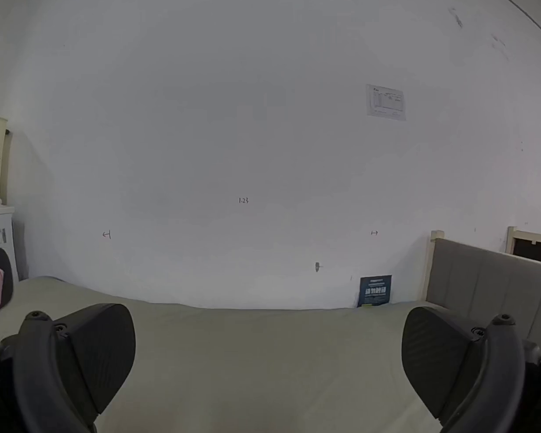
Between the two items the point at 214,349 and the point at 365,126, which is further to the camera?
the point at 365,126

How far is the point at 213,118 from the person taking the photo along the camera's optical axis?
3.270 feet

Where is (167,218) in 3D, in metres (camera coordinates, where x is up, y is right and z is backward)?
(-0.016, -0.445, -1.018)

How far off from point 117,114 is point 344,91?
1081 mm

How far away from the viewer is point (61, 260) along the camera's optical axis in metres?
0.987

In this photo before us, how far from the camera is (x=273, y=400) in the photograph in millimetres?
505

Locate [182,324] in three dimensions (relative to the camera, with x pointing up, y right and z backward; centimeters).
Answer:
(-40.3, -32.0, -83.6)

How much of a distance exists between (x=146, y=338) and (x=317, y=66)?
1314 mm

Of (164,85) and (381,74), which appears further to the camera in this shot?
(381,74)

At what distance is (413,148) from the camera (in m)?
1.091

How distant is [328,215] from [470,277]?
67.5 centimetres

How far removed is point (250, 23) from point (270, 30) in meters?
0.108

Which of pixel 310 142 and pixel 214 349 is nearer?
pixel 214 349

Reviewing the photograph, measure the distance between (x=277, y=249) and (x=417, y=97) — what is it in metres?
1.073

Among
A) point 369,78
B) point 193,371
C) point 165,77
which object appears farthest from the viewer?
point 369,78

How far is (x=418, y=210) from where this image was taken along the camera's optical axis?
3.673 ft

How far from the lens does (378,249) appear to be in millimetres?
1117

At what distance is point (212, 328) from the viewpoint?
2.743ft

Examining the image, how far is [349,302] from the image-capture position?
3.693 ft

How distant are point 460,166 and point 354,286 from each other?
903 mm

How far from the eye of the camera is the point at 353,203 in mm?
1085

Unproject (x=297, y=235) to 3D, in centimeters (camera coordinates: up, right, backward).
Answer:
(-8.5, 11.6, -107.5)

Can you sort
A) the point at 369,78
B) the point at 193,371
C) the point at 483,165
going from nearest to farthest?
the point at 193,371
the point at 369,78
the point at 483,165
